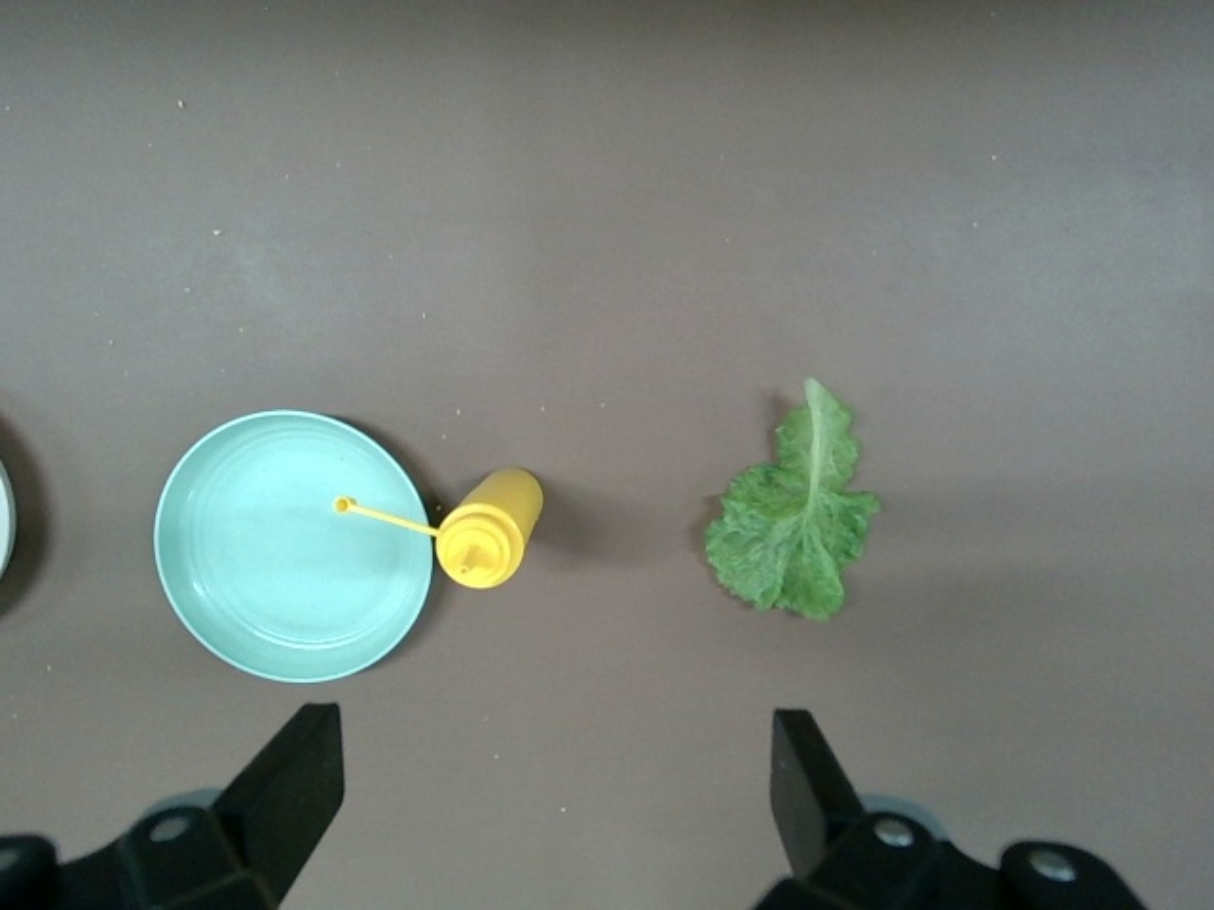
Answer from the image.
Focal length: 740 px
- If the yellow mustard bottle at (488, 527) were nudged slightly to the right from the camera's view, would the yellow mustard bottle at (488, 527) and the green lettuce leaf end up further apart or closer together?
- Closer together
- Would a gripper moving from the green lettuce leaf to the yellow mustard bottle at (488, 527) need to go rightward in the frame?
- No
